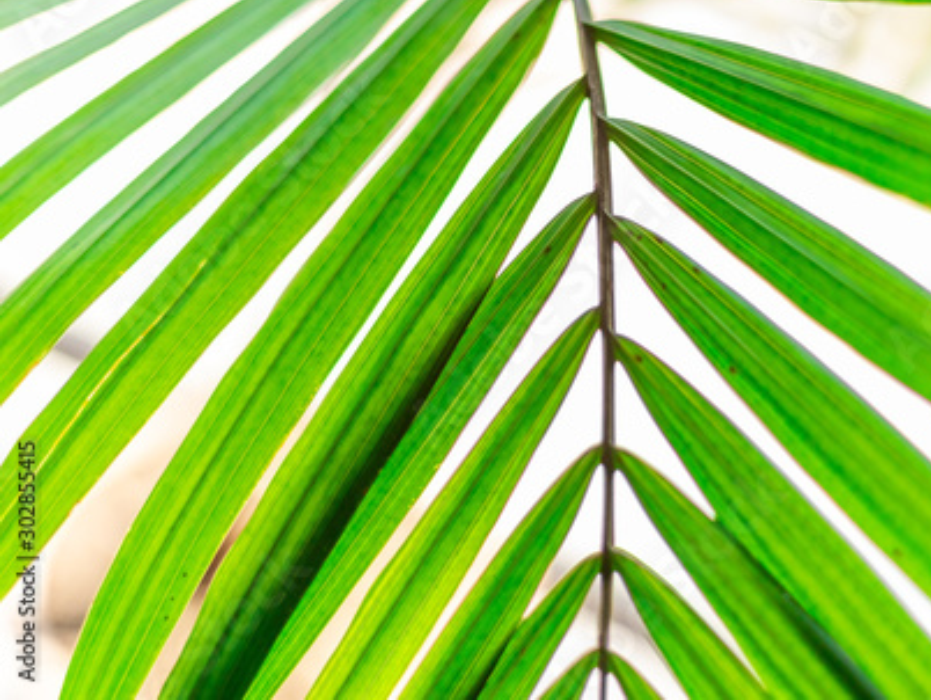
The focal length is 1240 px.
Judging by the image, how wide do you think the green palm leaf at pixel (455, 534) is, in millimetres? 20
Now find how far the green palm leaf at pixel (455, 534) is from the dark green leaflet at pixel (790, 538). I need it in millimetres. 114
